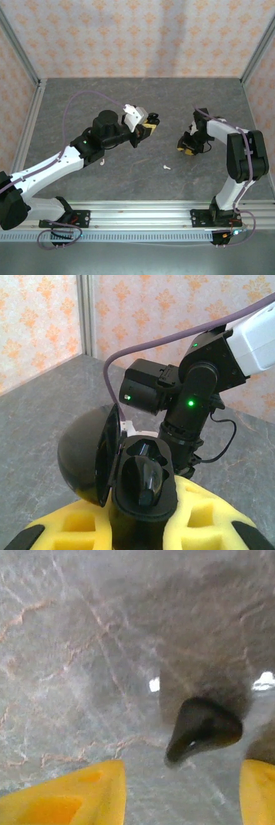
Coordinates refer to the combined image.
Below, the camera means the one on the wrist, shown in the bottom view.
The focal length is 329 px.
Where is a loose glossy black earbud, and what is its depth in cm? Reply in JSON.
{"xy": [202, 726], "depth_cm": 8.2}
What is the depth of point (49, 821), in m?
0.072
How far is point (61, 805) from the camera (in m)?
0.071
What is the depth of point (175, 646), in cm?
8.2
